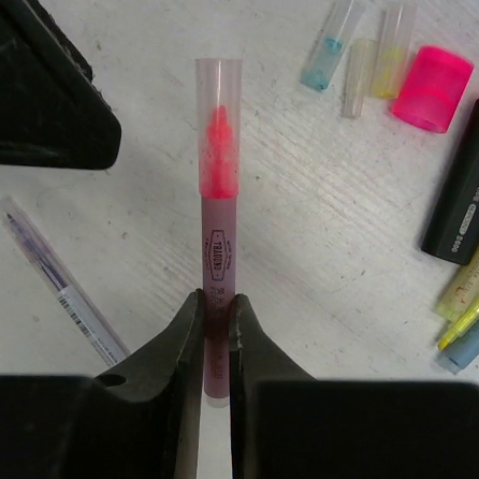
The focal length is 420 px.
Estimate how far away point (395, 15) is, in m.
0.191
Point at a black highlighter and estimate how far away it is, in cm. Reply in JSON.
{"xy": [474, 188], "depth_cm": 19.0}
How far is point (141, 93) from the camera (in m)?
0.199
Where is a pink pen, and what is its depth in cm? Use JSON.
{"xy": [219, 252], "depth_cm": 13.2}
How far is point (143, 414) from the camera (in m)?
0.054
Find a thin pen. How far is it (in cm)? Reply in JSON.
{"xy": [55, 286], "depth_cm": 21.6}
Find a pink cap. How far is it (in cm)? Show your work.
Pixel: (430, 89)
Edges: (406, 77), (460, 101)
Apparent span = sqrt((460 - 406)^2 + (101 - 77)^2) = 59 px
Real span: about 2.6 cm
Distance = focal length * real span / apparent span = 420 * 2.6 / 59 = 18.5 cm
